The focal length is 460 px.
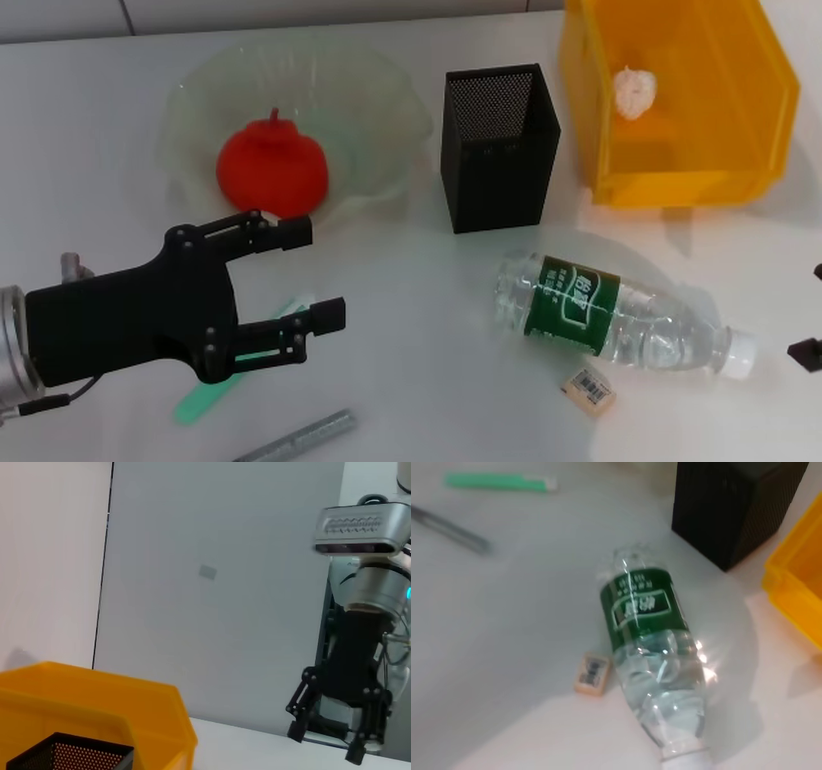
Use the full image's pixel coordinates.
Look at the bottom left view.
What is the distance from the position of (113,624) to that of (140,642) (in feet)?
0.196

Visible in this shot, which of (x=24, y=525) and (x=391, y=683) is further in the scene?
(x=391, y=683)

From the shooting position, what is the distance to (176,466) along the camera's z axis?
824 mm

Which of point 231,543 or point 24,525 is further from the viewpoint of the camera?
point 231,543

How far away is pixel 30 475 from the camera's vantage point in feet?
2.061

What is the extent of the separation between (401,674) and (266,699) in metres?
1.603

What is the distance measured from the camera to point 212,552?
0.823m

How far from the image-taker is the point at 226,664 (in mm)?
831

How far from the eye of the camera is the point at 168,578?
84.1 centimetres

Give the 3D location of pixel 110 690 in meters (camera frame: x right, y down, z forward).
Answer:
(-0.116, 0.092, 0.566)

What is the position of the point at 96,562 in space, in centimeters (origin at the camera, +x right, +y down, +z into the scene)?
(-19.7, -9.8, 83.6)

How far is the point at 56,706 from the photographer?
0.436 m

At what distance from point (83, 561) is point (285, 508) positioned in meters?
0.355

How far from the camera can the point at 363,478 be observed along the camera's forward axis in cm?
259.9

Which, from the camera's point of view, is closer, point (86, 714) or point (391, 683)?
point (86, 714)

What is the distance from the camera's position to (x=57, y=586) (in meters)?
0.728

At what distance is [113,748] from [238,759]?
324mm
